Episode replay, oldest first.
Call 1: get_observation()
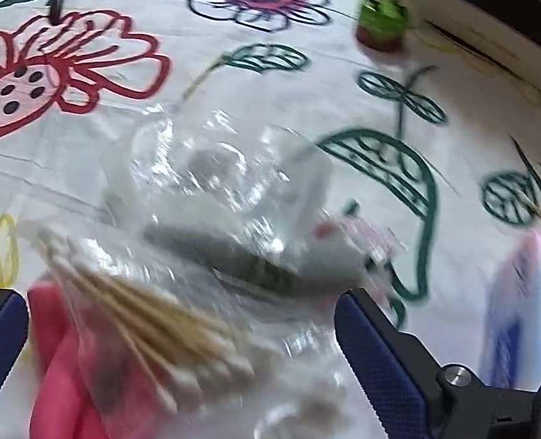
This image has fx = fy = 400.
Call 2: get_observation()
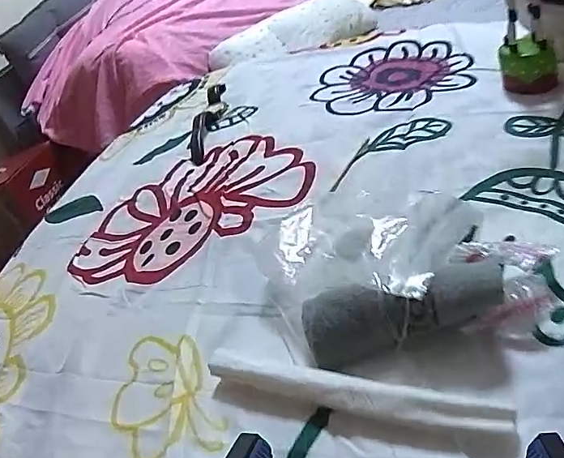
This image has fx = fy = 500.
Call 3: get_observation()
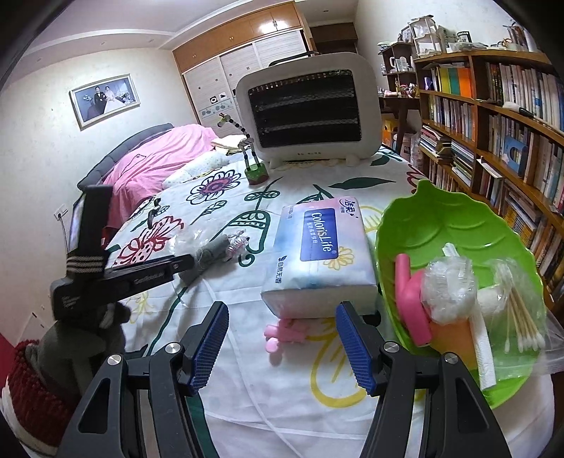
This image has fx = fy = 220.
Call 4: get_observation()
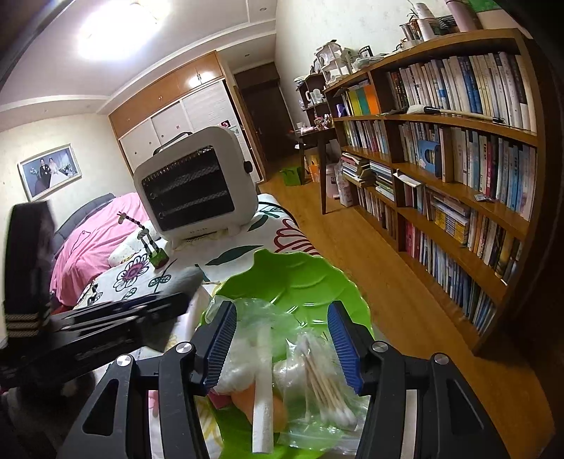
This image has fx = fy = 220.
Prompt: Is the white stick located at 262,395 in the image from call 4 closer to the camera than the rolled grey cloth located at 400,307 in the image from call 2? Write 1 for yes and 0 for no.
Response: 1

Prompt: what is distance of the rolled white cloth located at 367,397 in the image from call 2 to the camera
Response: 18.0 centimetres.

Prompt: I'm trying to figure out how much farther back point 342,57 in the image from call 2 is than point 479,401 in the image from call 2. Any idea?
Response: 34.1 centimetres.

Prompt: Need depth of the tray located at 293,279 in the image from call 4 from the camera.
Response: 26.8 centimetres.

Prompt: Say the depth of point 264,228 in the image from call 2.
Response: 30.4 centimetres.

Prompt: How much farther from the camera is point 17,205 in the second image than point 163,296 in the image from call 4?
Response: 153.7 centimetres.

